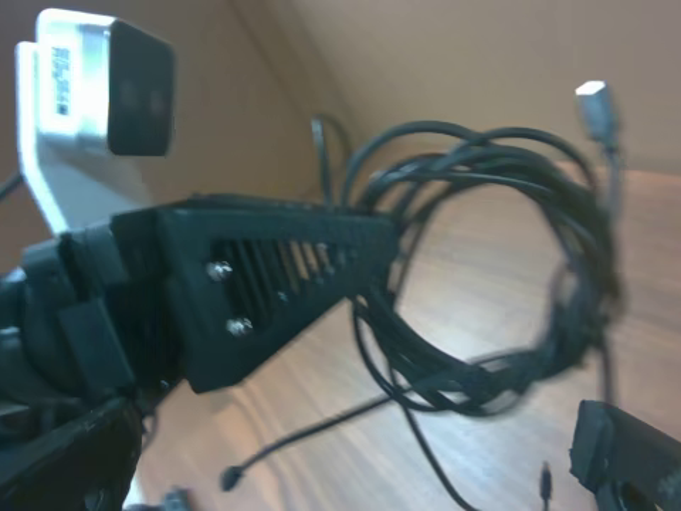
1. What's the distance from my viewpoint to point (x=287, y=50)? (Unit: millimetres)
967 millimetres
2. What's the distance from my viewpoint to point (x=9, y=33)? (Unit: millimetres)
760 millimetres
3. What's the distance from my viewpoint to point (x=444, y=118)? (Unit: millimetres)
861 millimetres
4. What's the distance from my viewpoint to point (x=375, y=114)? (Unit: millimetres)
1016 millimetres
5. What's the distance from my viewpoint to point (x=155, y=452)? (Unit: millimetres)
730 millimetres
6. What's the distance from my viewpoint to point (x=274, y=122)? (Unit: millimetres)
991 millimetres
